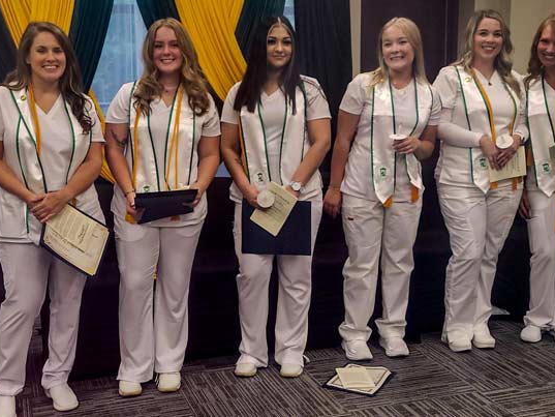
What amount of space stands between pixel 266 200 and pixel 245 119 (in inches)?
13.4

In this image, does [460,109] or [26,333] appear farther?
[460,109]

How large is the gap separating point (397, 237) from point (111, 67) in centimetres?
243

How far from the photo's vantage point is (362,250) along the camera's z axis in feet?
10.7

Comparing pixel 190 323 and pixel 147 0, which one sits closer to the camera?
pixel 190 323

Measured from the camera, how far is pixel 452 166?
336 centimetres

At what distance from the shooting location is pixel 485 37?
324cm

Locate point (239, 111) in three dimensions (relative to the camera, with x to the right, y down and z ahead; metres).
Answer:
(-0.16, -0.40, 3.01)

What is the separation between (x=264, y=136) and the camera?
2990 millimetres

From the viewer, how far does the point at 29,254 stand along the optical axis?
260 centimetres

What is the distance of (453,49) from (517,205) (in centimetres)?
298

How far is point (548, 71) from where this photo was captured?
134 inches

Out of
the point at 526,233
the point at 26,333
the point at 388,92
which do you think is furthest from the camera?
the point at 526,233

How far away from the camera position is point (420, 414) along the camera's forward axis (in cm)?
281

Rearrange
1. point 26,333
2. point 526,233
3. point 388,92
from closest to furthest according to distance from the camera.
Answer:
1. point 26,333
2. point 388,92
3. point 526,233

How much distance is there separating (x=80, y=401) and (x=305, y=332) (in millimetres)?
993

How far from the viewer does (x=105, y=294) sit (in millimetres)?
3109

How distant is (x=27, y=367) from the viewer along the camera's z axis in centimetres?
327

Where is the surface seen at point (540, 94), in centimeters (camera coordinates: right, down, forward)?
(121, -52, 338)

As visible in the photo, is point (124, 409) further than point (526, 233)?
No

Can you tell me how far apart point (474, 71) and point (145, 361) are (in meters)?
1.93

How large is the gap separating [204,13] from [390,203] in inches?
85.3

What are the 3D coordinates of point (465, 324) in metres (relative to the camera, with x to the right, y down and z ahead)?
(0.90, 0.55, 3.51)
